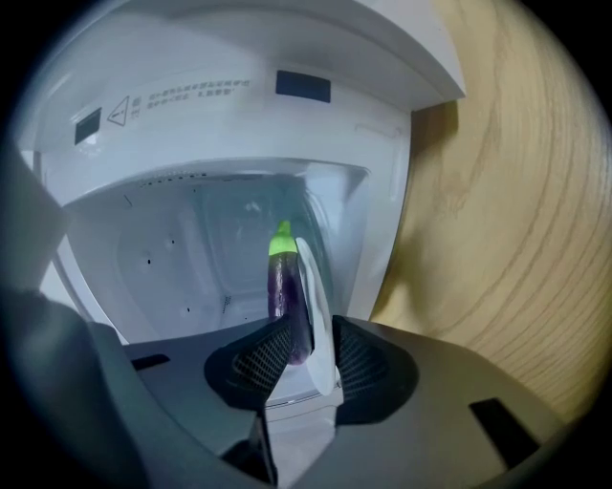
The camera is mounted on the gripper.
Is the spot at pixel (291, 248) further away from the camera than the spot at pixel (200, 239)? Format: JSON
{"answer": false}

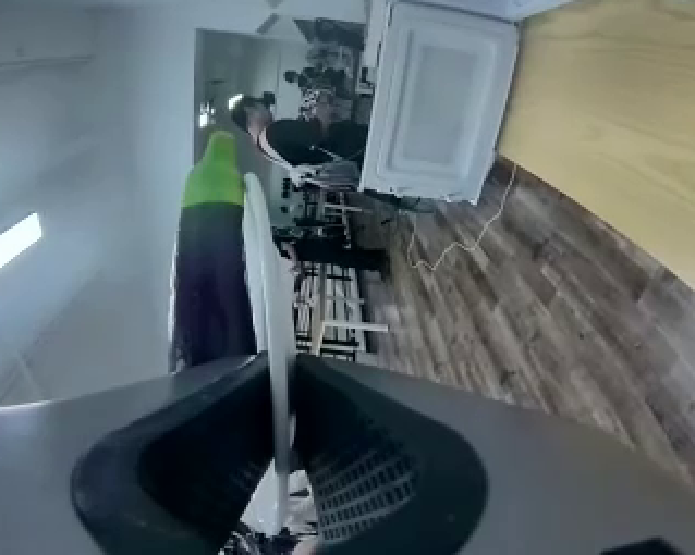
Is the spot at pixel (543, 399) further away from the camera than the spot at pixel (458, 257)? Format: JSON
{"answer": false}

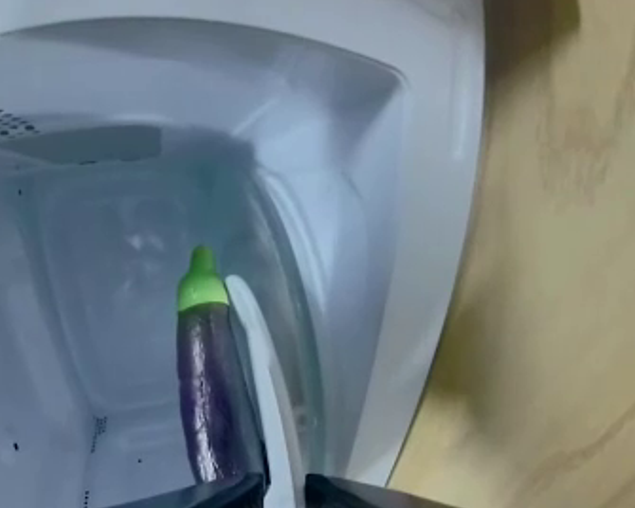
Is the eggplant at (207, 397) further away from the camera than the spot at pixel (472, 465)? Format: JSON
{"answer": true}

